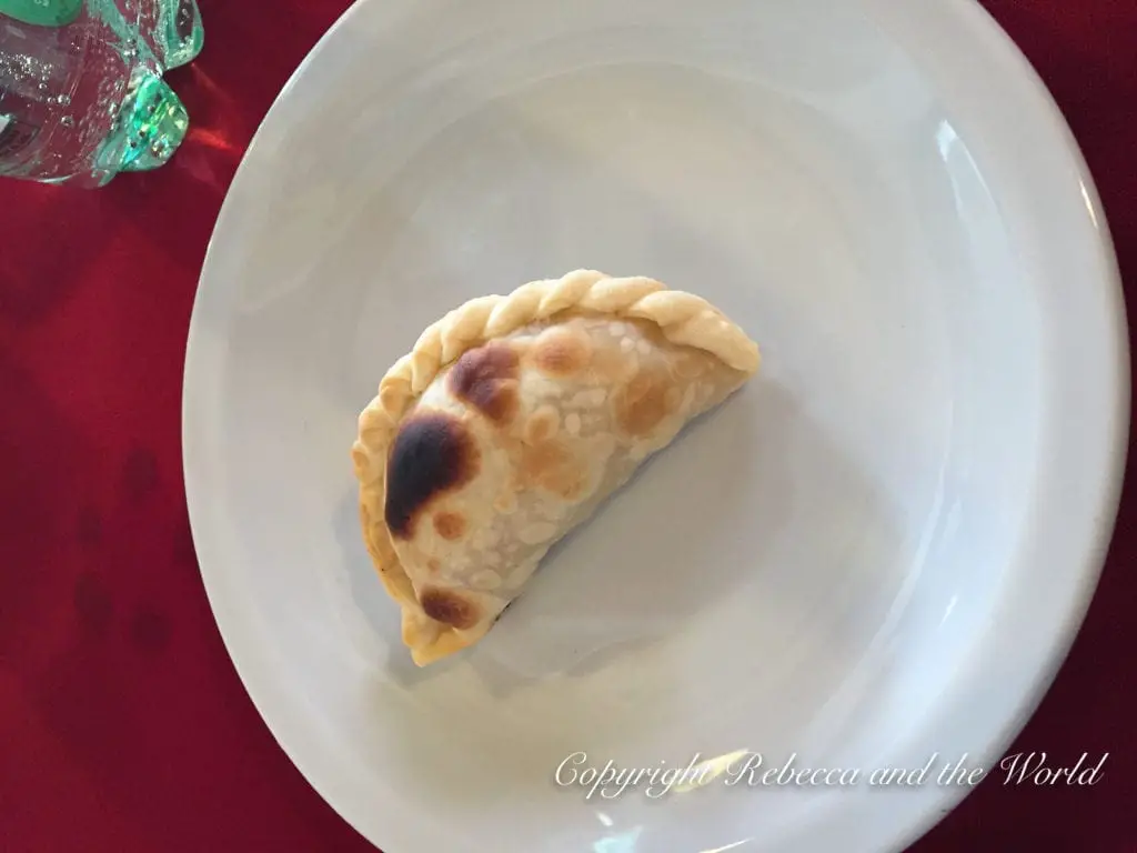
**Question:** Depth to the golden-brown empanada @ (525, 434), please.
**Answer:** Somewhere near 35 cm.

